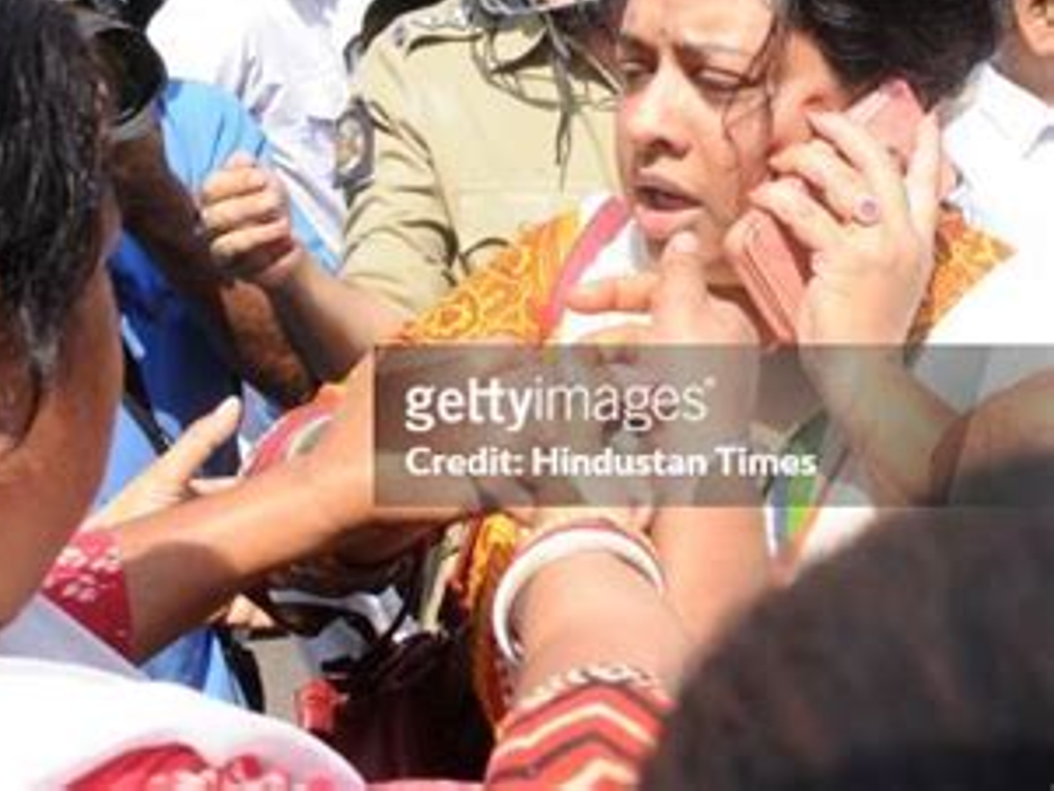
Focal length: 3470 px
Input: how far away is the surface at 166,208 from the camera in this shot
No need to be exact. Tell me briefly.
Output: 2.5 m.
Input: What's the camera's distance to the mobile phone? No need to be exact. Tell me briefly.
Output: Estimated at 2.0 m.
Input: Distance from camera: which is greater, the surface at 786,495 or the surface at 390,229? Answer in a sentence.
Output: The surface at 390,229 is further.
Input: What's the distance between the mobile phone at pixel 779,246 and the surface at 166,208? No need to be exact. Tell me briefly.
Output: Best guess: 0.6 m.
Input: How far is it from the surface at 656,190 over to the surface at 390,229? No need to be exact. Tell me briefly.
Output: Close to 0.4 m.
Input: Depth estimate for the surface at 656,190, please. No need to be exact. Tell me briefly.
Output: 2.1 m from the camera.
